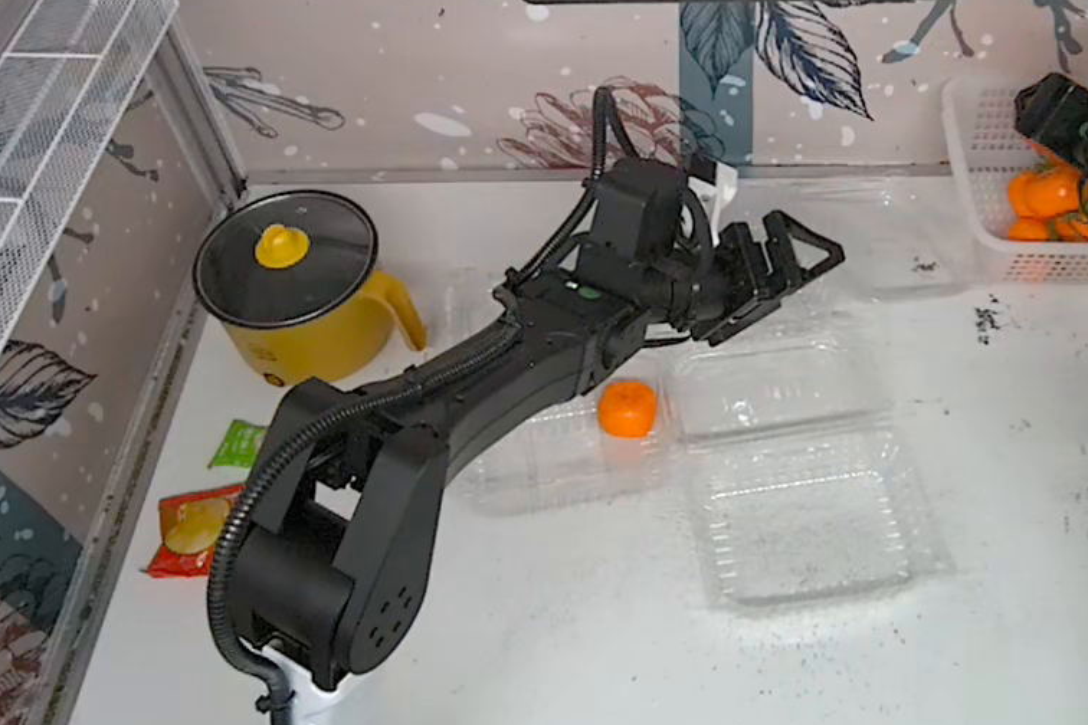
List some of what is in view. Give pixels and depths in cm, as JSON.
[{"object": "white wire mesh shelf", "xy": [100, 15], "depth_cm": 94.4}, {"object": "yellow pot with black lid", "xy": [294, 281], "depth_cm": 108.3}]
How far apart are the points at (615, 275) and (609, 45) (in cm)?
48.0
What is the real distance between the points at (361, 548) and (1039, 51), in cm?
94.1
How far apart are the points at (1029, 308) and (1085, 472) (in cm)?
19.4
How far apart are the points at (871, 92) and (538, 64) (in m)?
0.382
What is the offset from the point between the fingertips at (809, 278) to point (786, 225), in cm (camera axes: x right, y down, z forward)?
-2.8, -4.3, -8.1
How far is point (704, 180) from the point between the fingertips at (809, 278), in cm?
12.4
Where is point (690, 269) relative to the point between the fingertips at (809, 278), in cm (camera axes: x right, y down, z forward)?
-10.4, -0.8, -11.4
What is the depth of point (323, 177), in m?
1.264
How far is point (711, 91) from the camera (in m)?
1.204
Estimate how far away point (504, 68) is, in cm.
117.7
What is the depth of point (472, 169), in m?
1.280
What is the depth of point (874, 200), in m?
1.204
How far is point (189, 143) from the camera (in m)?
1.199
